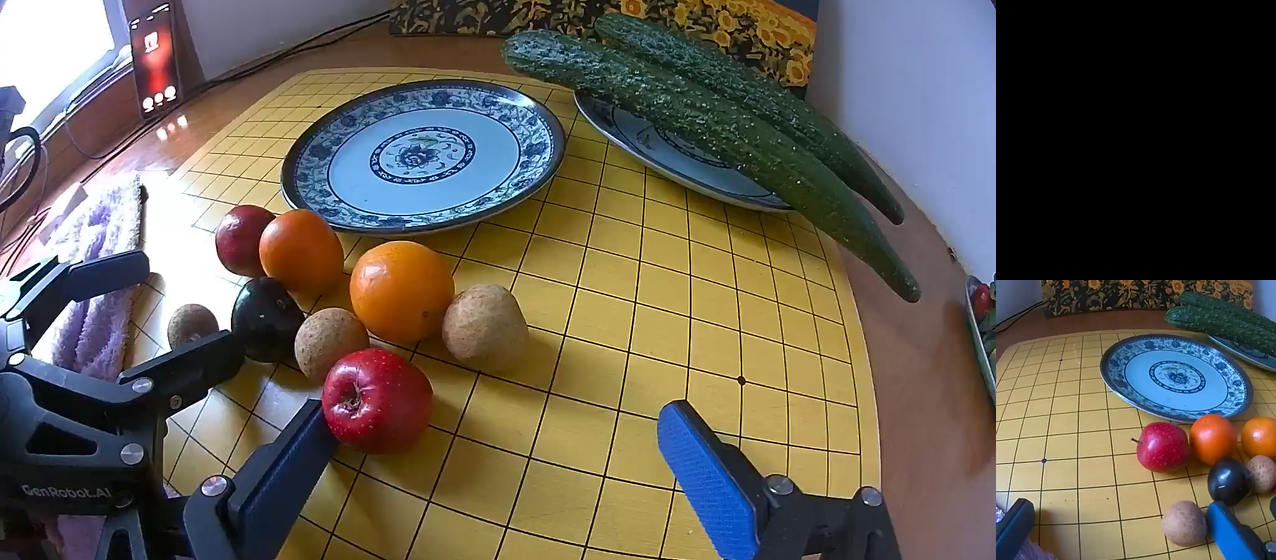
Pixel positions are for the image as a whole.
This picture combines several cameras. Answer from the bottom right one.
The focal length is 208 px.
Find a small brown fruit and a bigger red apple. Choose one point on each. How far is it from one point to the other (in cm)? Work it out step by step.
Small brown fruit: pixel (1184, 523), depth ≈ 8.9 cm
Bigger red apple: pixel (1162, 446), depth ≈ 10.9 cm
Gap across the image ≈ 3.7 cm
Depth gap = 10.9 - 8.9 = 2.0 cm
Distance = sqrt(gap across the image^2 + depth gap^2) = sqrt(3.7^2 + 2.0^2) = 4.2 cm
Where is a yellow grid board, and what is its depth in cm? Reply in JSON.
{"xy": [1067, 482], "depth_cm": 12.6}
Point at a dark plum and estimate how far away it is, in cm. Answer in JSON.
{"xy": [1229, 481], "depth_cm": 9.9}
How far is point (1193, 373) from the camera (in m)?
0.194
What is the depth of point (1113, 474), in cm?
13.0
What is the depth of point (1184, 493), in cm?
12.1
